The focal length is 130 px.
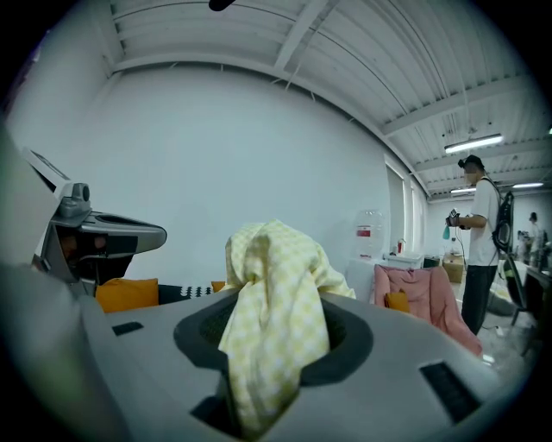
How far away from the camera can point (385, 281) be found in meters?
0.65

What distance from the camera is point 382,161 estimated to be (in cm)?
166.8

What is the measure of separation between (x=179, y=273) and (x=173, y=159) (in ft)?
2.50

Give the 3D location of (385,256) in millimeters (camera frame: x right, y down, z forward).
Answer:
(1576, 510, 1522)

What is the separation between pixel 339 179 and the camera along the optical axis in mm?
1231

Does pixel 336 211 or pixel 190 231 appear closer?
pixel 190 231

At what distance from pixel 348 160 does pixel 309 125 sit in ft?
1.98

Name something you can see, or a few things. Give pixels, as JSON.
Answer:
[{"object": "pale yellow checked cloth", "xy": [269, 298]}, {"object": "person", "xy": [479, 251]}]

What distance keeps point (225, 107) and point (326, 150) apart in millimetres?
1022

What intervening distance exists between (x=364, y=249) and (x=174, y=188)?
154.6 centimetres

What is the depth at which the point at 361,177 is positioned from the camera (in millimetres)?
1390

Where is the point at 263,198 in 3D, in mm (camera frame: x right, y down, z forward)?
(-93, -165, 933)

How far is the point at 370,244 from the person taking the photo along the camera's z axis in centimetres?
96.6

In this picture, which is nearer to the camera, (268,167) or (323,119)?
(268,167)

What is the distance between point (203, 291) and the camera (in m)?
0.70

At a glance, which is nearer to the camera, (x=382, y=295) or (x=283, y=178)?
(x=382, y=295)

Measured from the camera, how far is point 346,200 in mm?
1256

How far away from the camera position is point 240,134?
34.39 inches
